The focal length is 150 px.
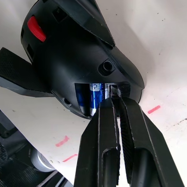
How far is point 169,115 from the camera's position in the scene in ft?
0.407

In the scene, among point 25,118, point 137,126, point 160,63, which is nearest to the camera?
point 137,126

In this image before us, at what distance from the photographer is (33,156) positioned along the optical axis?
1.131 feet

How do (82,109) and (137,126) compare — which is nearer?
(137,126)

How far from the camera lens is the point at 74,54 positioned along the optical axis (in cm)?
9.4

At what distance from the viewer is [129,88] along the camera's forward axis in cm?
10.0

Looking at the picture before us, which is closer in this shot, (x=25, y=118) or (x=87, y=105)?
(x=87, y=105)

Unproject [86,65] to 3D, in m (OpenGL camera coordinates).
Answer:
(-0.004, 0.017, -0.092)

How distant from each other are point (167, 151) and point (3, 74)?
96 millimetres

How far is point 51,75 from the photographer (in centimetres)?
10.5

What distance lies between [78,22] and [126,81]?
1.74 inches

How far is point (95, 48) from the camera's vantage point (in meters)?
0.090

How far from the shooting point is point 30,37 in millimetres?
105

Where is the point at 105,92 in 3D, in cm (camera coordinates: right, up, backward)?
(0.9, 0.0, -11.0)

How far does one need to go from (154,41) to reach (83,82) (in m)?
0.060

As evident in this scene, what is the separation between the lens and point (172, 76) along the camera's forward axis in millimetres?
112

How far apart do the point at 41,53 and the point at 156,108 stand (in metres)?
0.099

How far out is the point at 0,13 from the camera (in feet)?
0.434

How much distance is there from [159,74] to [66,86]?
0.070 metres

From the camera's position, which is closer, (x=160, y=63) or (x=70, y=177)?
(x=160, y=63)

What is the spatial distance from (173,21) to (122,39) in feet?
0.119

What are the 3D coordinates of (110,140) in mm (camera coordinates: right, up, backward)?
(7, -19, -61)

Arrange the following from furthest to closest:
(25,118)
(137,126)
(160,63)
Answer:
1. (25,118)
2. (160,63)
3. (137,126)
